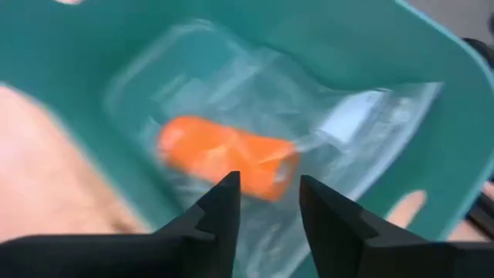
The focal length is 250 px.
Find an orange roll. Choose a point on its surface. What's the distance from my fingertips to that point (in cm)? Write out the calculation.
Where the fingertips would meet: at (272, 182), depth ≈ 10.9 cm
Orange roll: at (208, 149), depth ≈ 18.3 cm
Forward = object depth - fingertip depth = 18.3 - 10.9 = 7.4 cm
Right of the fingertips ≈ -3.9 cm
Down from the fingertips ≈ -1.1 cm
Straight-line distance = sqrt(forward^2 + right^2 + down^2) = sqrt(7.4^2 + (-3.9)^2 + (-1.1)^2) = 8.4 cm
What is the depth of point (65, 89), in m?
0.201
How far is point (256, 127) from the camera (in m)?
0.235
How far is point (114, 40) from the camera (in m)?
0.229
